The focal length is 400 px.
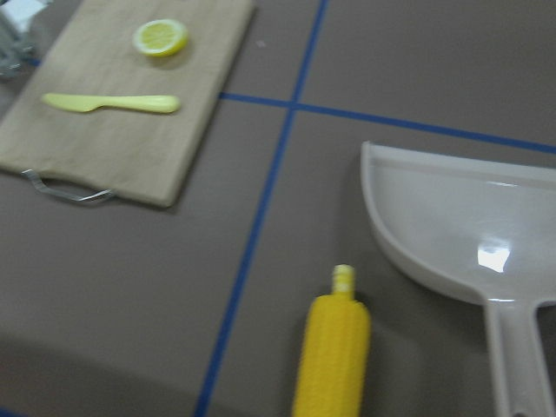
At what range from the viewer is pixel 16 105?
1.615 feet

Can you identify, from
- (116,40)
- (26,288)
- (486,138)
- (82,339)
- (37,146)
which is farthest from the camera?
(116,40)

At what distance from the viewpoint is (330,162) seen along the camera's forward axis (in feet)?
1.426

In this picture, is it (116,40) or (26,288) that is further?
(116,40)

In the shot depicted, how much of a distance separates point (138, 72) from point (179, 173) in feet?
0.520

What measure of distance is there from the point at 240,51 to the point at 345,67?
137 mm

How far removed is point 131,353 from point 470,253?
12.76 inches

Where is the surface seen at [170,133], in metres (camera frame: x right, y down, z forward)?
(-0.120, -0.087, 0.452)

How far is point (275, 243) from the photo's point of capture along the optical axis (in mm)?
400

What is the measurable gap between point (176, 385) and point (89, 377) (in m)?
0.081

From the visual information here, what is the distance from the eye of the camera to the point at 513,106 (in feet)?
1.456

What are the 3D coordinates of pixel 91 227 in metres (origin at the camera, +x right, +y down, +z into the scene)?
(-0.197, 0.017, 0.426)

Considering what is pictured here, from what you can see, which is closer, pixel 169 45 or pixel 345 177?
pixel 345 177

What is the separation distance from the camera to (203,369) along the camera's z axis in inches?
13.90

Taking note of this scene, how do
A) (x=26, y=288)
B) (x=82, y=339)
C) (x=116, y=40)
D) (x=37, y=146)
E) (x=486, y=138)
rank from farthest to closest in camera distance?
(x=116, y=40) > (x=37, y=146) > (x=486, y=138) > (x=26, y=288) > (x=82, y=339)

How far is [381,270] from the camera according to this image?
1.240ft

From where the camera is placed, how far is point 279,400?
0.338m

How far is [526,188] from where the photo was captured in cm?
39.9

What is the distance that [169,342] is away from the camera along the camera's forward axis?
1.201 ft

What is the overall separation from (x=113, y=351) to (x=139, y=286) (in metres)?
0.062

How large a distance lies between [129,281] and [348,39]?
15.31 inches

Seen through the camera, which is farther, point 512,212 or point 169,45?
point 169,45

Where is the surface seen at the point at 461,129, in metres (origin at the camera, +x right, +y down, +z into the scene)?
(0.198, -0.088, 0.436)
